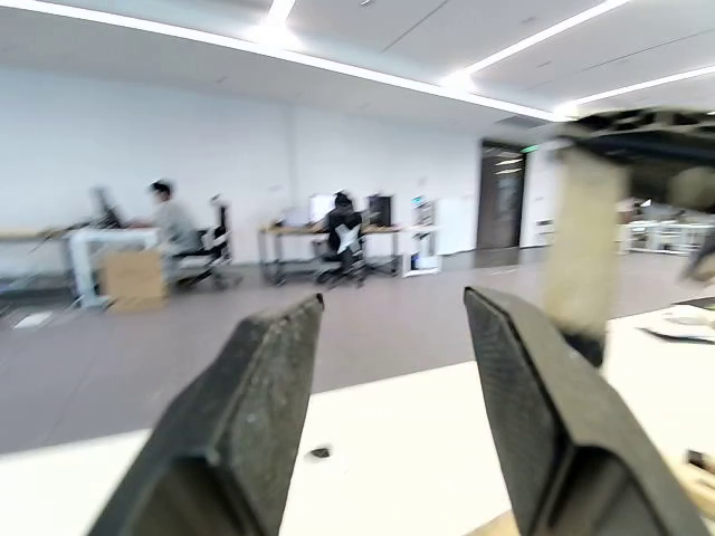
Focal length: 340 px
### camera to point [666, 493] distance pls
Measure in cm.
About 5.3 centimetres

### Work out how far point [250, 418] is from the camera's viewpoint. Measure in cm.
About 6.5 centimetres

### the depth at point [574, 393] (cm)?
About 6.4 centimetres

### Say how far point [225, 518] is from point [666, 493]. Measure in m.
About 0.076 metres

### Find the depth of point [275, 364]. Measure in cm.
About 7.3 centimetres

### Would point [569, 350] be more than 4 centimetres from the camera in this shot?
Yes

